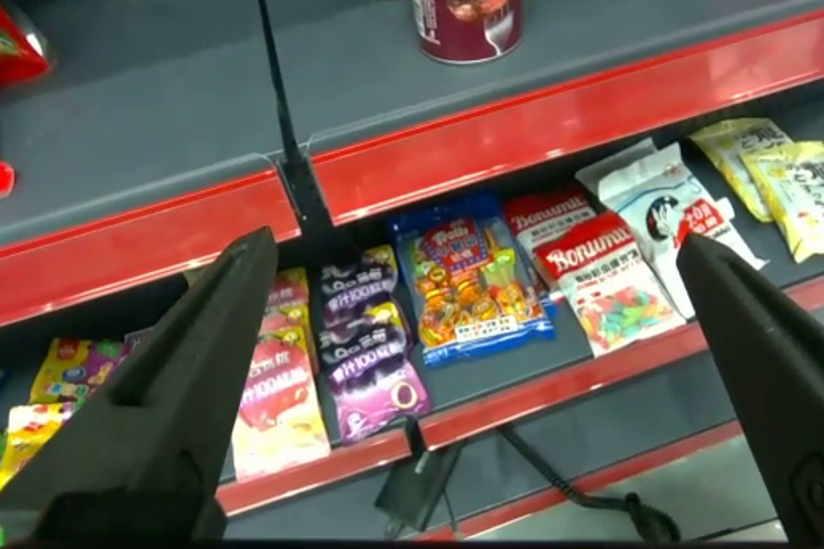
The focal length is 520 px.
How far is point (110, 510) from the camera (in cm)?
6.4
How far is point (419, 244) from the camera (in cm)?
71.2
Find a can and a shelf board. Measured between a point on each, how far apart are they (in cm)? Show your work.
Can: pixel (468, 7), depth ≈ 28.3 cm
Shelf board: pixel (645, 50), depth ≈ 29.4 cm
Offset in the image plane ≈ 10.3 cm
Depth offset = 29.4 − 28.3 = 1.1 cm
Distance = √(offset in the image plane² + depth offset²) = √(10.3² + 1.1²) = 10.4 cm
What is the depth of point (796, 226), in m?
0.686
